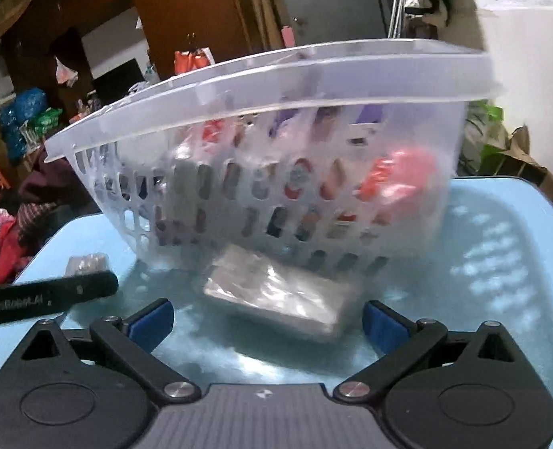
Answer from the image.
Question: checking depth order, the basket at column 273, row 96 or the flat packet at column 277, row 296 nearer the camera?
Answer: Pretty sure it's the basket.

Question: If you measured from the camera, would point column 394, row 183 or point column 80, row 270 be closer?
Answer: Pretty sure it's point column 394, row 183.

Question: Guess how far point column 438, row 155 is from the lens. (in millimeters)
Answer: Its depth is about 110 millimetres.

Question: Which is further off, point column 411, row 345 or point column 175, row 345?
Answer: Point column 175, row 345, I'd say.

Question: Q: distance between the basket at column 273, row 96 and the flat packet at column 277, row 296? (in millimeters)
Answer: Best guess: 93 millimetres.

